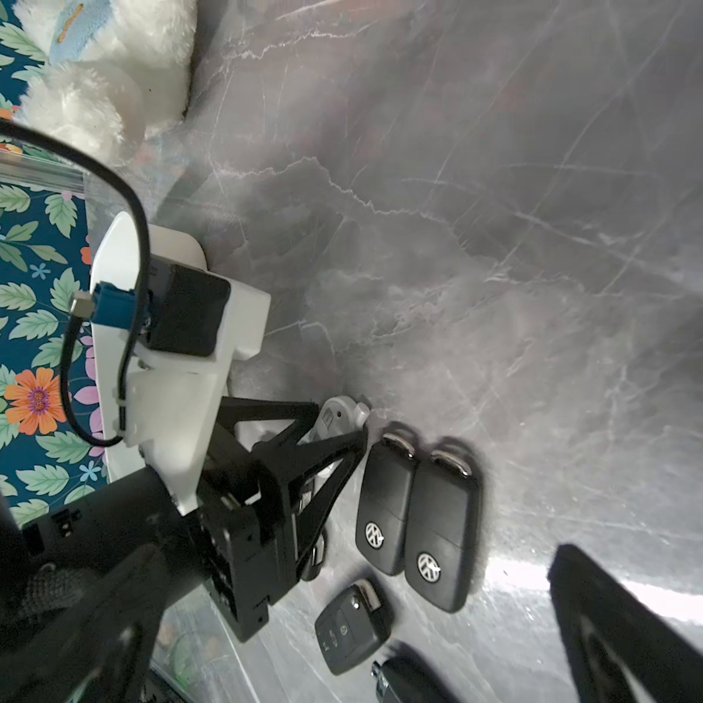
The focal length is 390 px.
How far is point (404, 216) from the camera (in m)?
0.213
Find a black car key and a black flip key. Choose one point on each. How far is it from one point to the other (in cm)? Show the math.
Black car key: pixel (443, 511), depth ≈ 18.5 cm
Black flip key: pixel (354, 621), depth ≈ 22.8 cm
Offset in the image plane ≈ 8.7 cm
Depth offset = 22.8 − 18.5 = 4.3 cm
Straight-line distance = √(offset in the image plane² + depth offset²) = √(8.7² + 4.3²) = 9.7 cm
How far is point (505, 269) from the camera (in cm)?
17.6
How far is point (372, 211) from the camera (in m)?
0.229
